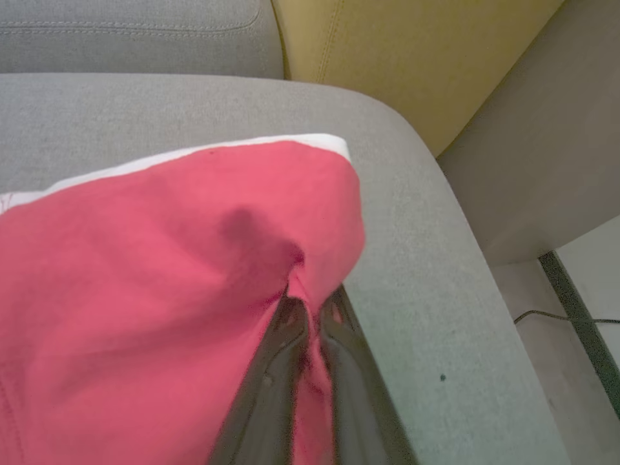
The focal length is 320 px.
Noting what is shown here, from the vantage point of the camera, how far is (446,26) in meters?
0.375

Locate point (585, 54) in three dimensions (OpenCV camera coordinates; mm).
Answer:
(335, -217, 388)

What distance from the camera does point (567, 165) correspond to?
428 mm

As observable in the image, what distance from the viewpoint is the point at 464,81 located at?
44.9 centimetres

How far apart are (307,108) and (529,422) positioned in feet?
0.951

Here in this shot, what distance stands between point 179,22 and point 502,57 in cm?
40.4

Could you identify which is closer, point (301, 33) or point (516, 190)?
point (301, 33)

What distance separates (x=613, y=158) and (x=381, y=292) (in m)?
0.385

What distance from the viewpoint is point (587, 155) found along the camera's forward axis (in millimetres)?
402

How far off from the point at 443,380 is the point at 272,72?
1.345 feet

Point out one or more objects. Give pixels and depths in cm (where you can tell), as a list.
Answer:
- sofa (90,104): 23.7 cm
- folded red garment (122,271)

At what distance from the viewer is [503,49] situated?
418 millimetres

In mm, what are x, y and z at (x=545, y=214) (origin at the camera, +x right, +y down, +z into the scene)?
(366, -29, 491)

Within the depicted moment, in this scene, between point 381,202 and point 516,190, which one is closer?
point 381,202

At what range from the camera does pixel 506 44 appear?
1.353ft

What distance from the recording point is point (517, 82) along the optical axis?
475 millimetres

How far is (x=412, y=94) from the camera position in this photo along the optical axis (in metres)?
0.451

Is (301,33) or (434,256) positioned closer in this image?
(434,256)
